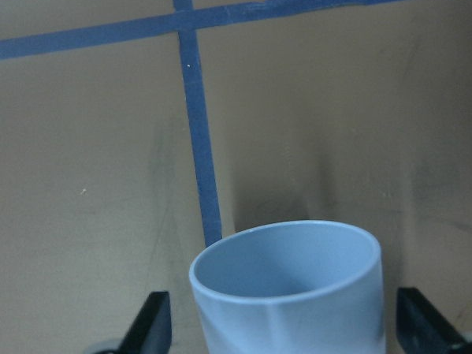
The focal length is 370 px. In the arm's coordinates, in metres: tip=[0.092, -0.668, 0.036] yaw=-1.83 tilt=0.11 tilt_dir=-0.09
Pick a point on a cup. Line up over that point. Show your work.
Cup: pixel (289, 287)
Where the gripper would land: (281, 297)
Error right in the image ≈ 0.005 m
Error up in the image ≈ -0.002 m
Image right, in the arm's axes = (cos(yaw), sin(yaw)) = (cos(-1.83), sin(-1.83)) = (-0.256, -0.967)
Image up, in the arm's axes = (-sin(yaw), cos(yaw)) = (0.967, -0.256)
Move = error right * image right + error up * image up = 0.005 * (-0.256, -0.967) + (-0.002) * (0.967, -0.256) = (-0.003, -0.004) m
Goal = tip + move = (0.092, -0.668) + (-0.003, -0.004) = (0.089, -0.672) m
Distance to move = sqrt((-0.003)^2 + (-0.004)^2) = 0.005 m
Lined up to begin with (within 0.02 m)? 0.005 < 0.02, so yes
